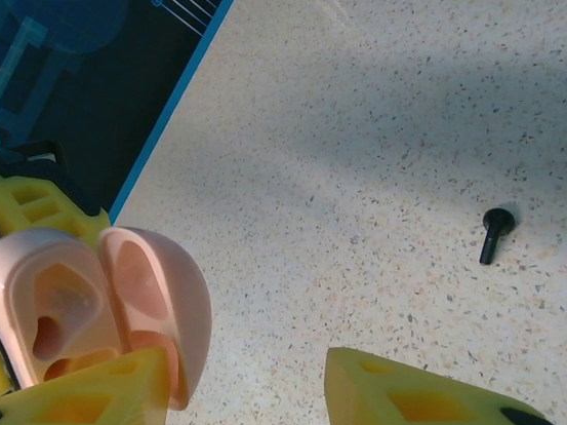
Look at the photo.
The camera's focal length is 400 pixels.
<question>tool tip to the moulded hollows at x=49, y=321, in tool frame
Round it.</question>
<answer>4 cm to the left, 1 cm up, 0 cm back.</answer>
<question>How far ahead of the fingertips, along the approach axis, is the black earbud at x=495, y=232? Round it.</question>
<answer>Roughly 12 cm.</answer>
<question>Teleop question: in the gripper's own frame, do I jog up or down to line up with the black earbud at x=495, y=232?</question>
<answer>Down.</answer>
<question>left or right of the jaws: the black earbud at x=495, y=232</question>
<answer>Right.</answer>
